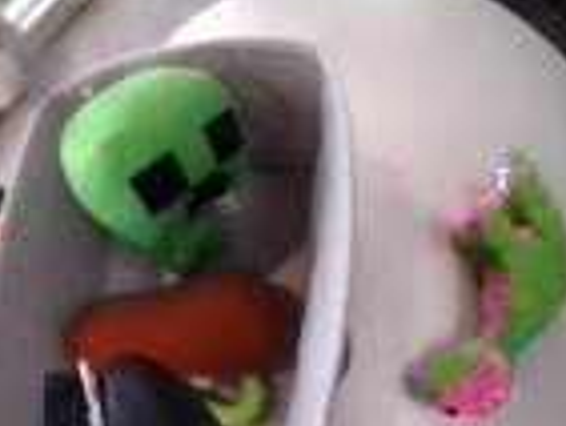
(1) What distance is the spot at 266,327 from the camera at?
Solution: 10.1 in
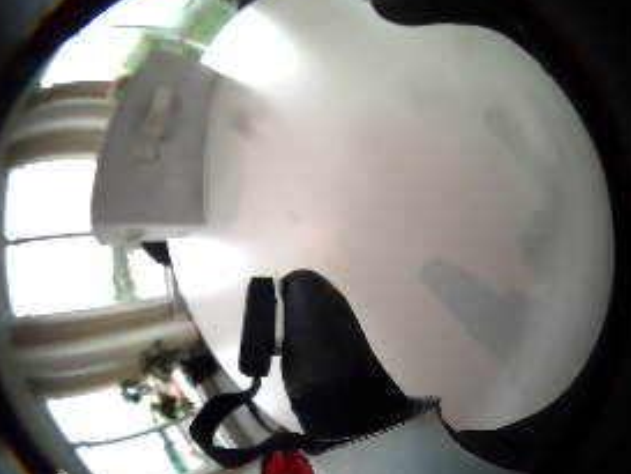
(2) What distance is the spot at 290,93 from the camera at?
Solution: 5.2 in
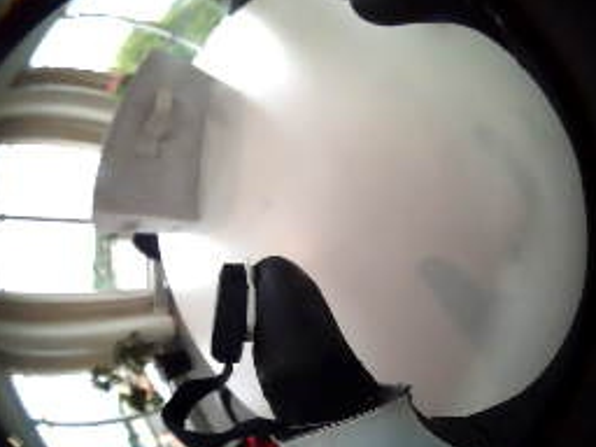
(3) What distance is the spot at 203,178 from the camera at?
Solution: 9.1 in
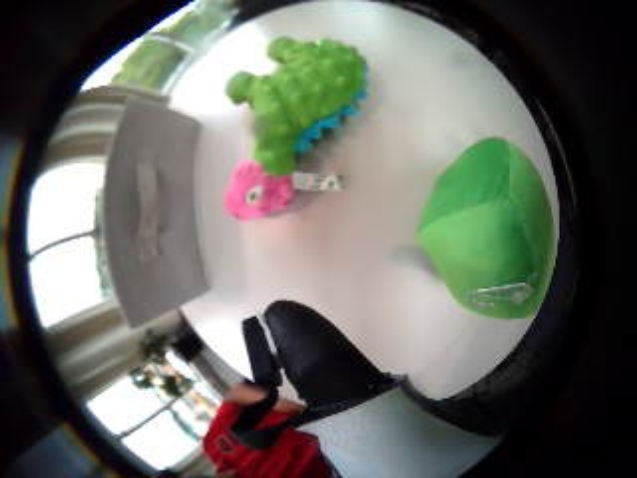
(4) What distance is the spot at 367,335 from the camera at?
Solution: 5.7 in
